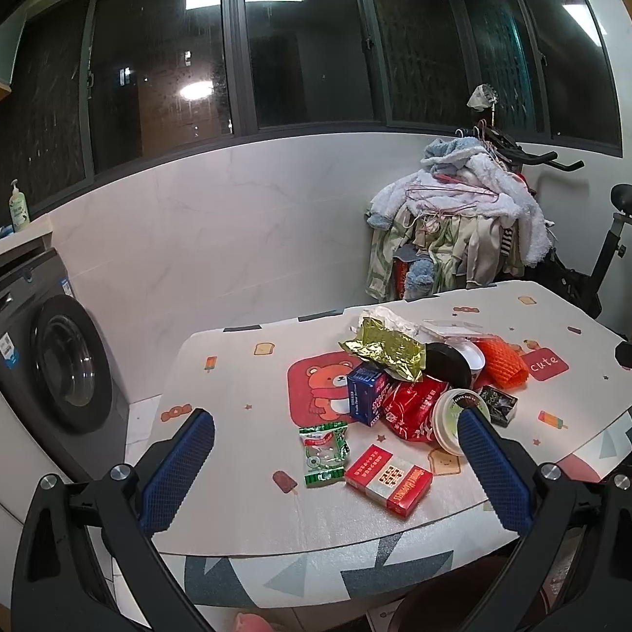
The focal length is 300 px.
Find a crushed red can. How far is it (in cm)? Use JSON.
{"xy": [409, 404], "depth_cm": 38.5}
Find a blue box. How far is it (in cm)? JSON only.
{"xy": [368, 380], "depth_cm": 37.2}
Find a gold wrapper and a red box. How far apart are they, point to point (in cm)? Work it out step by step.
Gold wrapper: at (382, 345), depth ~ 39.4 cm
Red box: at (393, 481), depth ~ 29.7 cm
Offset in the image plane ~ 14.7 cm
Depth offset = 39.4 - 29.7 = 9.7 cm
Distance = sqrt(offset in the image plane**2 + depth offset**2) = sqrt(14.7**2 + 9.7**2) = 17.6 cm
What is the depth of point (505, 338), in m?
0.533
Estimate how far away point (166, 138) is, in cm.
96.8
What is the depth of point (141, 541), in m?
0.042
